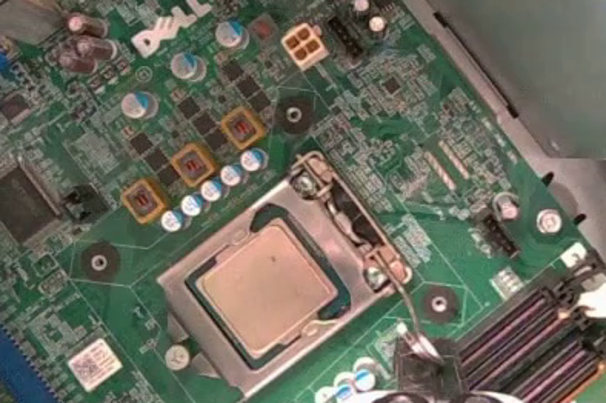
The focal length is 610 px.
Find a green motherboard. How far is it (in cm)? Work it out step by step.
Location: (43, 185)
Edge pixels: (16, 342), (426, 33)
Apparent size = sqrt((426 - 16)^2 + (342 - 33)^2) = 513 px
Real size ≈ 16.0 cm
Distance = focal length * real size / apparent size = 610 * 16.0 / 513 = 19.0 cm
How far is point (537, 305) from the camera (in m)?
0.19
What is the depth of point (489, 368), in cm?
18.6
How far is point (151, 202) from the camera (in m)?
0.18
